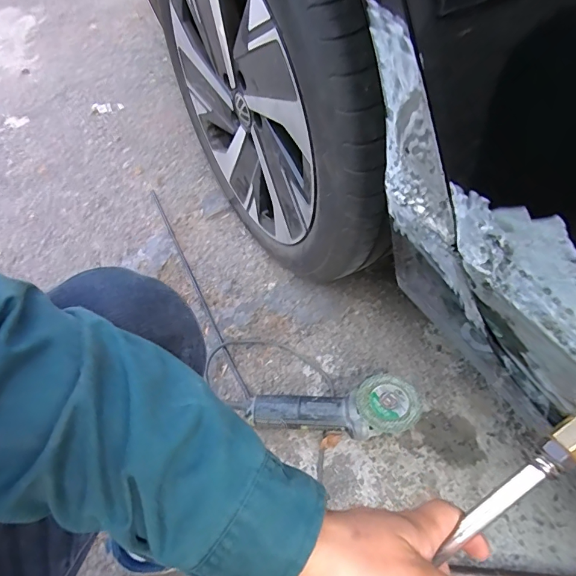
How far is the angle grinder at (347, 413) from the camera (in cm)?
69.2
